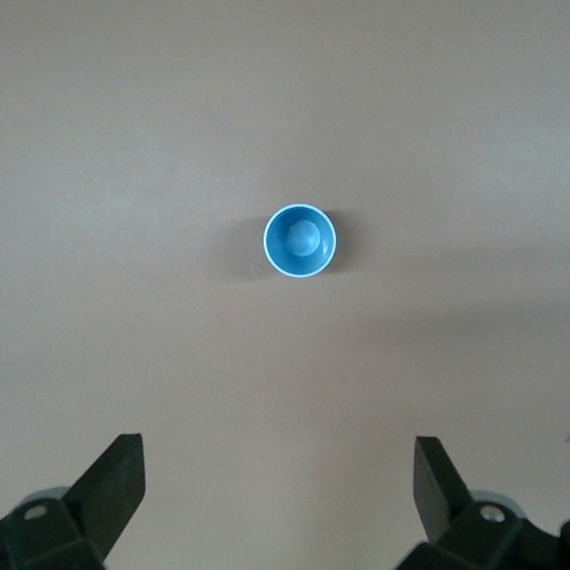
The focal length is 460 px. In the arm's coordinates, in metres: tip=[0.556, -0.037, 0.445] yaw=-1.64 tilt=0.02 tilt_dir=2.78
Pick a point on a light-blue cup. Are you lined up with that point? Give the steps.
Light-blue cup: at (299, 234)
Spot straight below the gripper: (302, 301)
Offset right in the picture: about -0.001 m
Offset up in the picture: about 0.087 m
Picture right, in the arm's axes = (cos(yaw), sin(yaw)) = (cos(-1.64), sin(-1.64)) = (-0.069, -0.998)
Picture up, in the arm's axes = (-sin(yaw), cos(yaw)) = (0.998, -0.069)
Move = offset right * picture right + offset up * picture up = -0.001 * (-0.069, -0.998) + 0.087 * (0.998, -0.069) = (0.087, -0.005) m
Target = tip + move = (0.556, -0.037) + (0.087, -0.005) = (0.643, -0.042) m
Length of the move = sqrt(0.087^2 + (-0.005)^2) = 0.087 m
Lined up (within 0.02 m)? 0.087 >= 0.02, so no
